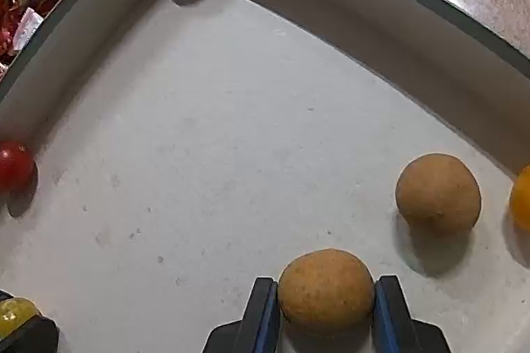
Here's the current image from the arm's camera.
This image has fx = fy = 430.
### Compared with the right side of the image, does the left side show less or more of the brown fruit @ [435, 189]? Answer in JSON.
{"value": "less"}

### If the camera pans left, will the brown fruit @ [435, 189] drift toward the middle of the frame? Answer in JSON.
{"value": "no"}

